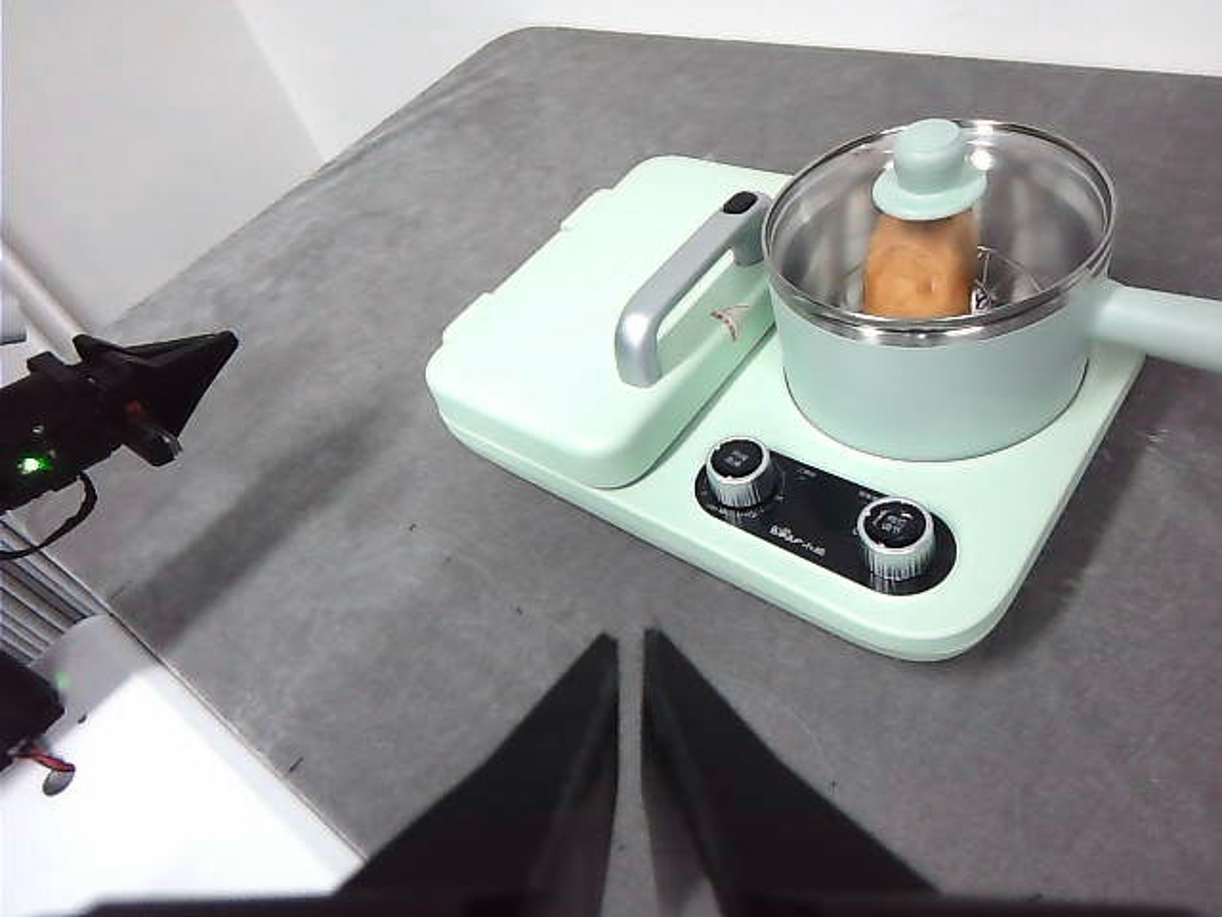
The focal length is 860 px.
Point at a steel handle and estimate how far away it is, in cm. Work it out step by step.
Location: (673, 295)
Endpoints: (617, 370), (766, 197)
Size in pixels = √((766 − 617)² + (370 − 197)²) = 228 px
True size ≈ 13.2 cm
Depth = focal length × true size / size in pixels = 860 × 13.2 / 228 = 49.8 cm
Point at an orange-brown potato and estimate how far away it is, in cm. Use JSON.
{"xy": [915, 274], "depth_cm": 40.1}
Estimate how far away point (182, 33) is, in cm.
135.8
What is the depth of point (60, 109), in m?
1.26
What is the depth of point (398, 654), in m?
0.49
